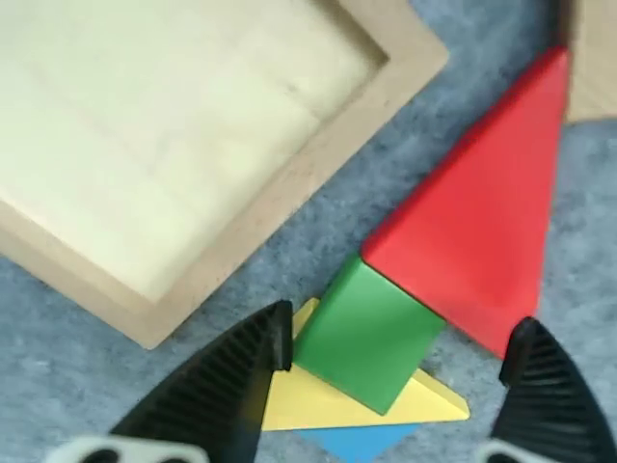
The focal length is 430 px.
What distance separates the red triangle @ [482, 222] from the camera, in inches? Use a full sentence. Along the camera's viewing axis, the red triangle @ [482, 222] is 4.4 in out.
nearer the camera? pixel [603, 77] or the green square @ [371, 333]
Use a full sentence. The nearer to the camera, of pixel [603, 77] and the green square @ [371, 333], is pixel [603, 77].
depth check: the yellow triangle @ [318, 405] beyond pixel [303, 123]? yes
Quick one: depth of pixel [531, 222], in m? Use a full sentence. The depth of pixel [531, 222] is 0.111 m.
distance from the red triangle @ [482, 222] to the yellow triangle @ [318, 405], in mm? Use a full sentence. The straight-line distance between the red triangle @ [482, 222] and the yellow triangle @ [318, 405] is 79 mm.
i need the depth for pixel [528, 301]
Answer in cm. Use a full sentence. Looking through the camera, pixel [528, 301] is about 12.2 cm away.
